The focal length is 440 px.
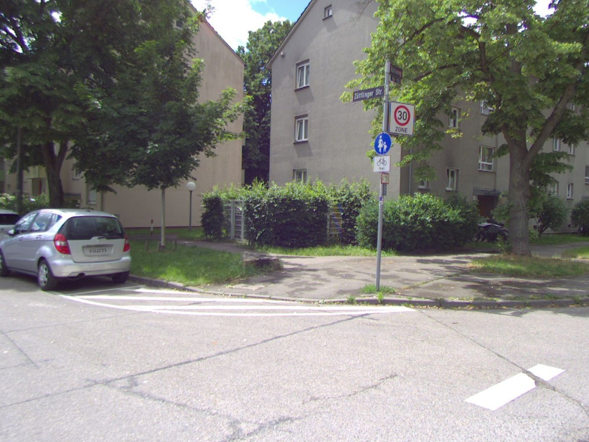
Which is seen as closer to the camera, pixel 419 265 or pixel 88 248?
pixel 88 248

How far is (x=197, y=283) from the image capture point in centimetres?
914

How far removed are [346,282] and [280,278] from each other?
1546 mm

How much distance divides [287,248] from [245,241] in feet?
8.52

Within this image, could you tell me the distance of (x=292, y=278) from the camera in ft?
32.4

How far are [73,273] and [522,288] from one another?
8.63 m

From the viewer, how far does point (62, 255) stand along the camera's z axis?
866 centimetres

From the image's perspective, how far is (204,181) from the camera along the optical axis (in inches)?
1188

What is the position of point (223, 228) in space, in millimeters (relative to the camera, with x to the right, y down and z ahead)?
(-3203, 341, 19550)

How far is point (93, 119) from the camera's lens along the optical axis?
1511 centimetres

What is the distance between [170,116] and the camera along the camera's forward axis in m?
12.5

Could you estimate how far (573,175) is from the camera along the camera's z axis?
28.6 metres

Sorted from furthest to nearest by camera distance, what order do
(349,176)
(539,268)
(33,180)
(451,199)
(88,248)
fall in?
(33,180), (349,176), (451,199), (539,268), (88,248)

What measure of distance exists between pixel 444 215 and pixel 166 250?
9563 mm

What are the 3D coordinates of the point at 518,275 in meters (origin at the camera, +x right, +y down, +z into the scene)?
(5.21, 1.22, 10.37)

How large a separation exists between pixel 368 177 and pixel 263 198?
6.04 metres

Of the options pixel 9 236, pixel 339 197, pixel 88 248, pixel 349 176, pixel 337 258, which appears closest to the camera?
pixel 88 248

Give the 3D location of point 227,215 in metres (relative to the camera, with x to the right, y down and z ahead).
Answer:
(-3.06, -0.24, 20.09)

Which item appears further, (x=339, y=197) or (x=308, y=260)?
(x=339, y=197)

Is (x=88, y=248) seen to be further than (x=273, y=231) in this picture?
No

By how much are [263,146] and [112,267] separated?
34.6 m

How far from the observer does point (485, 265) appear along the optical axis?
11625mm

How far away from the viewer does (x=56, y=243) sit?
844cm
